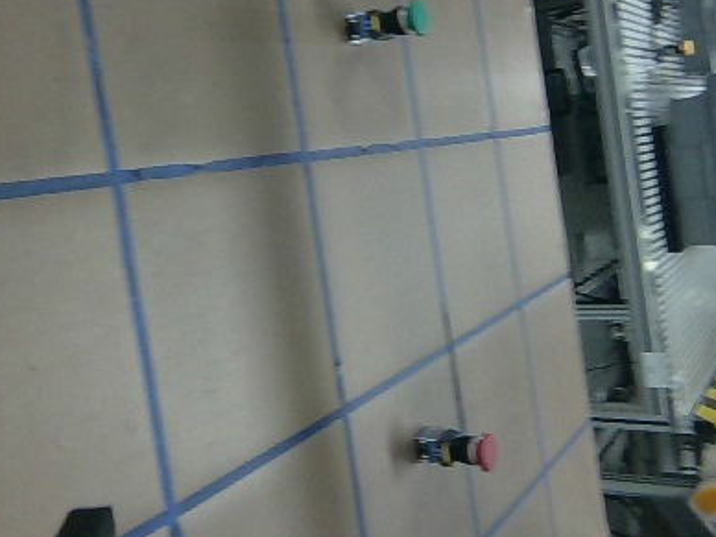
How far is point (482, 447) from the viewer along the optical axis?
2.952 ft

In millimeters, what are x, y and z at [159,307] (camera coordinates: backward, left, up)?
(-613, 143, -28)

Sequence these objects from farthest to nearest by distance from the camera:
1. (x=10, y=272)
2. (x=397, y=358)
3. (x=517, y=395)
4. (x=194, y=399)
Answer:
(x=517, y=395), (x=397, y=358), (x=194, y=399), (x=10, y=272)

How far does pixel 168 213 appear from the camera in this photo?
2.046 feet

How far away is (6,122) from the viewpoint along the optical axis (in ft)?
1.653

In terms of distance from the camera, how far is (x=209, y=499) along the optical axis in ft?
2.138

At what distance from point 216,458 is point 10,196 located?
264 millimetres

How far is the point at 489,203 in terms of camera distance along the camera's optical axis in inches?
45.35

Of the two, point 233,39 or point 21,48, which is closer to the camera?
point 21,48

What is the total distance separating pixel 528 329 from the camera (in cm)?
124.8

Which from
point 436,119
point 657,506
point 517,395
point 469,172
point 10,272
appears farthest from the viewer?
point 517,395

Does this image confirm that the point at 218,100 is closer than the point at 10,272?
No

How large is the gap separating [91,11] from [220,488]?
1.196ft

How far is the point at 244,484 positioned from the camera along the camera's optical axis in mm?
691

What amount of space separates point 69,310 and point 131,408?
0.287 feet

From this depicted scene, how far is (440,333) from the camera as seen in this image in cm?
99.7

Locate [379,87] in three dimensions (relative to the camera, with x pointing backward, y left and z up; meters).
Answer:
(-0.905, -0.023, 0.193)

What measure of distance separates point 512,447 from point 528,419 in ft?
0.243

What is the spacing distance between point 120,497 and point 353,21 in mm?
512

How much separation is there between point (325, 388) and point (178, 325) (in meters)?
0.206

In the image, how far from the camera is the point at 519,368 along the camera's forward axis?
1.210 meters

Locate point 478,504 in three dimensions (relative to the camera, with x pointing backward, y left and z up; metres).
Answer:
(-1.065, -0.145, -0.284)

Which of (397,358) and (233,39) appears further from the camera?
(397,358)
